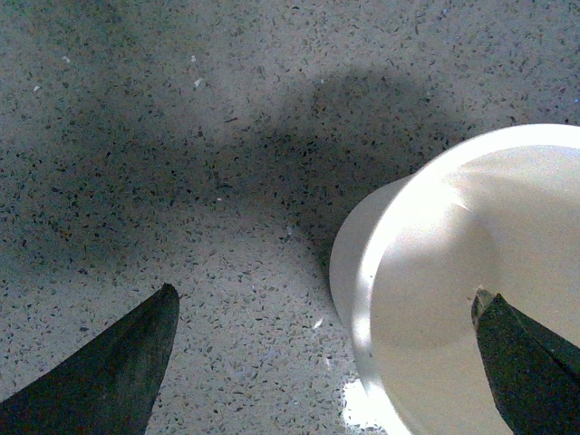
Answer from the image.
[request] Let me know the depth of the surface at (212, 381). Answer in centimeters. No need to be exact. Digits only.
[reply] 17
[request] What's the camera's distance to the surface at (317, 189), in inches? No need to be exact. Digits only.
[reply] 7
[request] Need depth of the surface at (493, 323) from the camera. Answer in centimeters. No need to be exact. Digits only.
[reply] 9
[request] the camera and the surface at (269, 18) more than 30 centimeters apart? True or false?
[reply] False
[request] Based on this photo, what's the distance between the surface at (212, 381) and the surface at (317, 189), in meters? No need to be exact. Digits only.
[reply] 0.10
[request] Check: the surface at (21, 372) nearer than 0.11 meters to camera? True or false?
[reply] False
